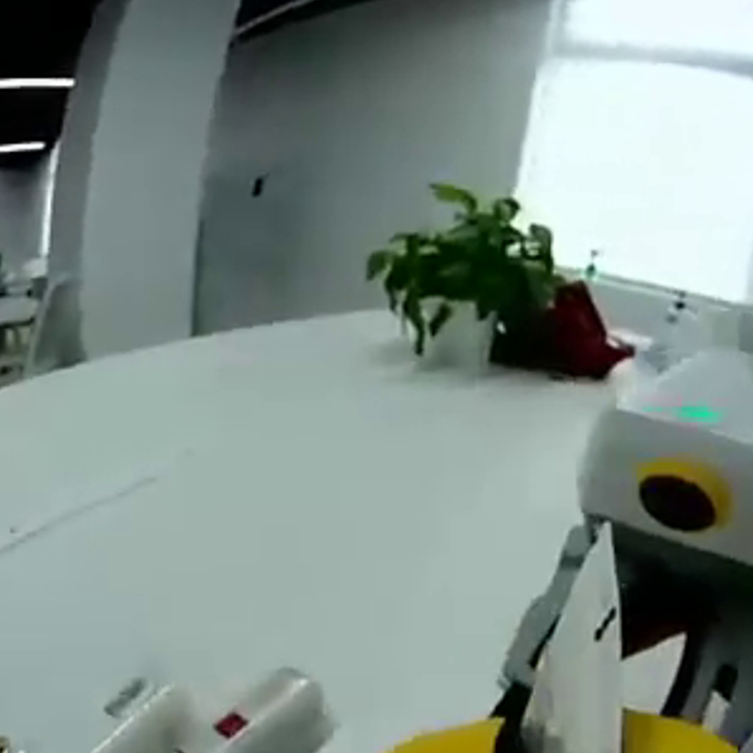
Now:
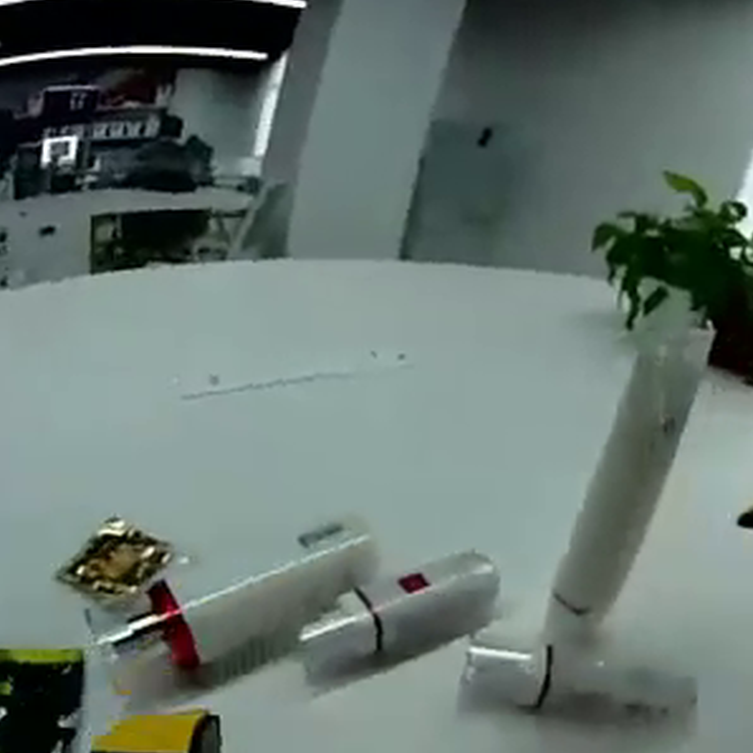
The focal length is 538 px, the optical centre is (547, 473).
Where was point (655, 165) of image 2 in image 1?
[426, 178]
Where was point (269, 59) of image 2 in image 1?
[45, 147]
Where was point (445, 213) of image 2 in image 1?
[229, 274]
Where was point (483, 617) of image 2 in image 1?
[315, 738]
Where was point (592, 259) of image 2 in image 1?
[370, 290]
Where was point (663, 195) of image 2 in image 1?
[433, 209]
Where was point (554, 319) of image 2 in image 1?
[343, 364]
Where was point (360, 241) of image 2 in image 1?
[150, 323]
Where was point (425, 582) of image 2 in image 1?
[243, 720]
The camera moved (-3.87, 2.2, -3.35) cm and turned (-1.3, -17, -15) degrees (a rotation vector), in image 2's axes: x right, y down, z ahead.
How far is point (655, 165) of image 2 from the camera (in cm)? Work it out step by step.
Match in image 1: (426, 178)
Lens distortion: too large to triangulate
Estimated depth ≈ 242.1 cm
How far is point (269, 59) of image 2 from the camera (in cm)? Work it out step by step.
Match in image 1: (45, 147)
Lens distortion: too large to triangulate
Estimated depth ≈ 366.1 cm
